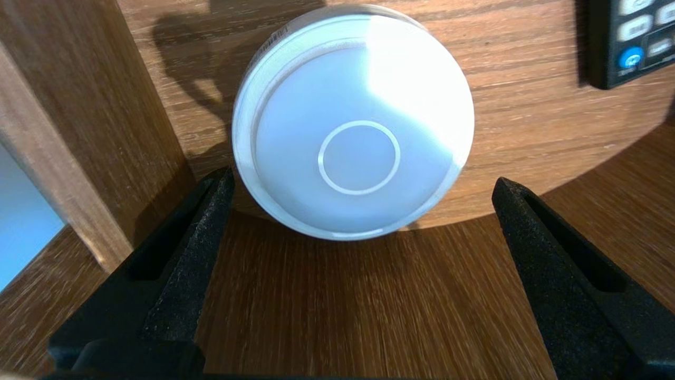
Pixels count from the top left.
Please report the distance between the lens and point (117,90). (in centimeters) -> Approx. 12.6 cm.
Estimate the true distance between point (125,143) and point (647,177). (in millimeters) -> Approx. 240 mm.
